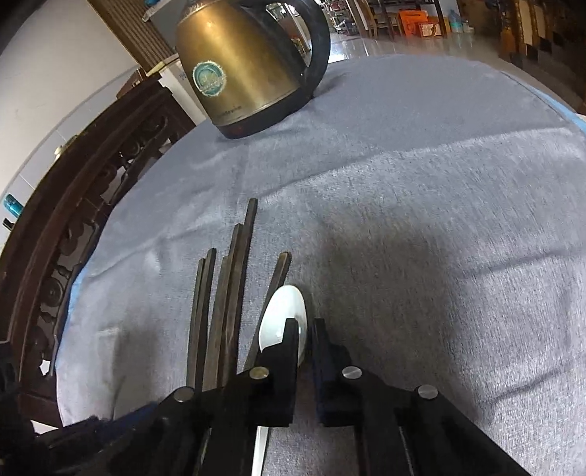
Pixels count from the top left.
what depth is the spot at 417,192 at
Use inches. 4.1 in
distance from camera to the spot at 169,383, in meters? 0.114 m
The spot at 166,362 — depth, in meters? 0.121 m
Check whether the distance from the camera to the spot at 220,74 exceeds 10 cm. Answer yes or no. yes
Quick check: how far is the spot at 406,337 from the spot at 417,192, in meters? 0.067 m
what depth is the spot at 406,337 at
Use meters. 0.079 m
